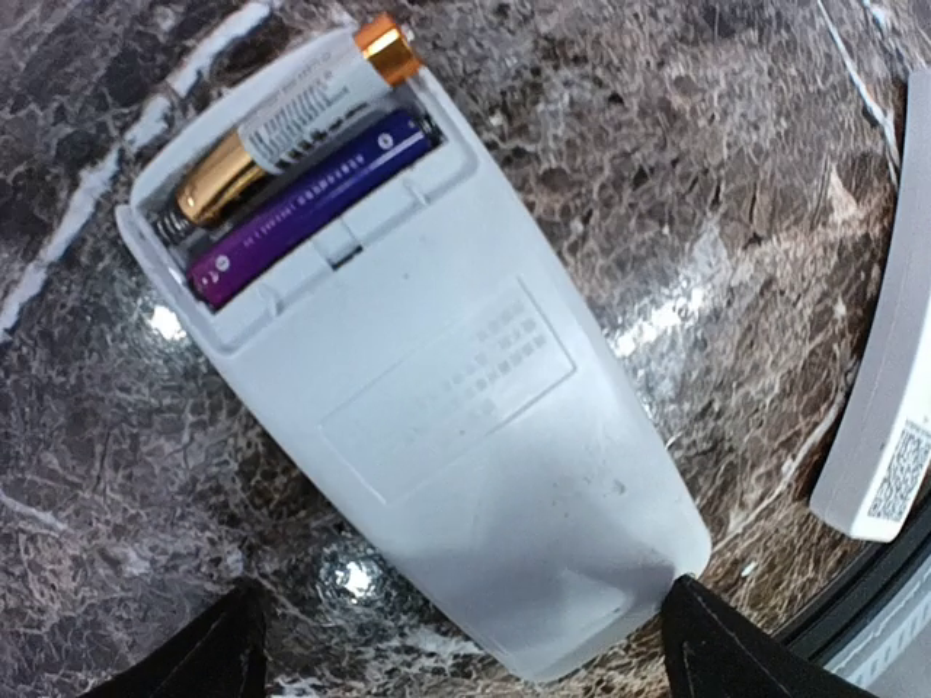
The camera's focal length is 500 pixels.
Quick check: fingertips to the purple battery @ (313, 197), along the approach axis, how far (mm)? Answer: 8 mm
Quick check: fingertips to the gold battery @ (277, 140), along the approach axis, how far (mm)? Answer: 6 mm
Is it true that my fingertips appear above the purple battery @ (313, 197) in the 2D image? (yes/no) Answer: no
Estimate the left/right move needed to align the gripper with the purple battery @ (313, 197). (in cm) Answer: 2.3 cm left
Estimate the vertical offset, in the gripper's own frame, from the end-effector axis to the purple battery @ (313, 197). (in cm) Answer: 8.0 cm up
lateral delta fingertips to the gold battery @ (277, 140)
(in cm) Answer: 2.7 cm left
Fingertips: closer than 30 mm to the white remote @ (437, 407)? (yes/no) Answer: no
